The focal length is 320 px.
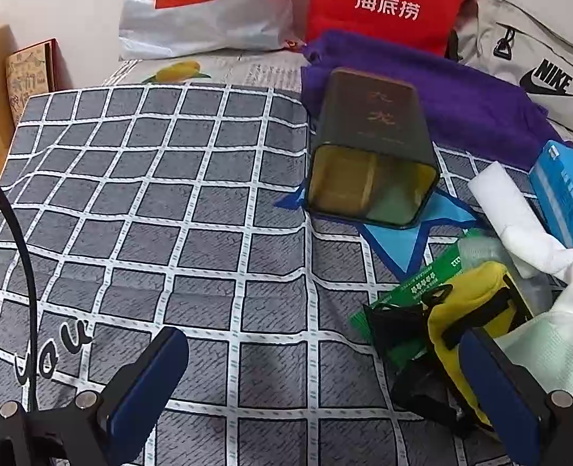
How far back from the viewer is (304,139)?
0.271 metres

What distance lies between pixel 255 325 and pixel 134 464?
0.103 meters

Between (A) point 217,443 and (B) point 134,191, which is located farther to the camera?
(B) point 134,191

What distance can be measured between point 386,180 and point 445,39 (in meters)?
0.391

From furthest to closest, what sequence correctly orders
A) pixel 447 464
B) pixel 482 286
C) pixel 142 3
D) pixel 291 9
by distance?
pixel 291 9 → pixel 142 3 → pixel 482 286 → pixel 447 464

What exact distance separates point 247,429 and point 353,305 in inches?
3.59

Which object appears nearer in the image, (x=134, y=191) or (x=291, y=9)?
(x=134, y=191)

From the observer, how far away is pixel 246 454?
0.128 metres

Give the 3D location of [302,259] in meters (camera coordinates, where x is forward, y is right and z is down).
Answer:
(0.191, 0.009, 0.016)

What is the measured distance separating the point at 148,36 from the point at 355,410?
0.481 m

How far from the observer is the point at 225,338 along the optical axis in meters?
0.161

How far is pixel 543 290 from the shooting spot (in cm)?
18.3

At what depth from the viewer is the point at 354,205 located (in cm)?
21.5

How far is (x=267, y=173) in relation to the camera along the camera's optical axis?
0.799 ft

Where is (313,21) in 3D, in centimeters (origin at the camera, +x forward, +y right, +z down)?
(41.4, 3.2, -32.0)

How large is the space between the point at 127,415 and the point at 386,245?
7.36 inches

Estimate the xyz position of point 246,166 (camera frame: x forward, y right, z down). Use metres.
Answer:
(0.247, -0.032, -0.051)

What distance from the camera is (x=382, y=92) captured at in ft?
0.739

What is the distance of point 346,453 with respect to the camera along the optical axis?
12.6 cm

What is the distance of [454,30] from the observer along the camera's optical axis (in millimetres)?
404

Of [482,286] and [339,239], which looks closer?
[482,286]

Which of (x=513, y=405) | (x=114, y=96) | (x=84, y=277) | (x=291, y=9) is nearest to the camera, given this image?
(x=513, y=405)

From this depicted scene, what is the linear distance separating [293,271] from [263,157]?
107 mm
